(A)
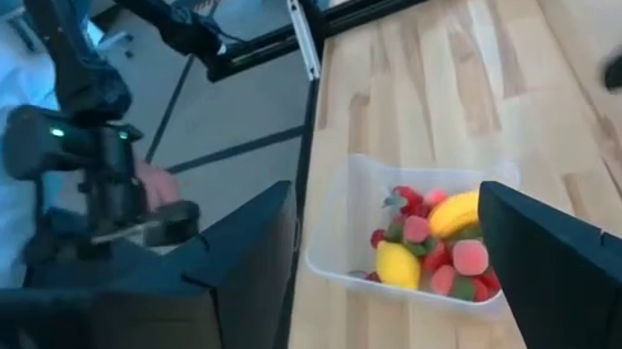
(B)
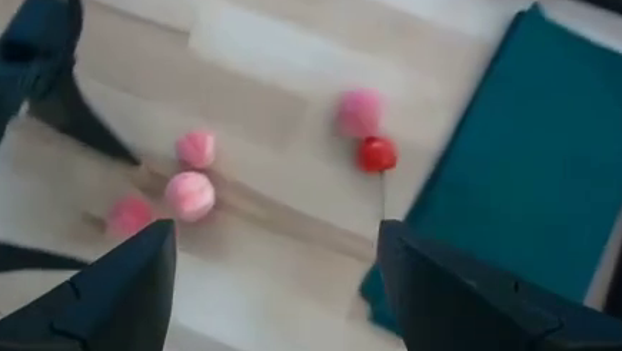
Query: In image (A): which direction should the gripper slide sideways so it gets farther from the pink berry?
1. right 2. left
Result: 2
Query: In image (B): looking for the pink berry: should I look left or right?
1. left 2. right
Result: 1
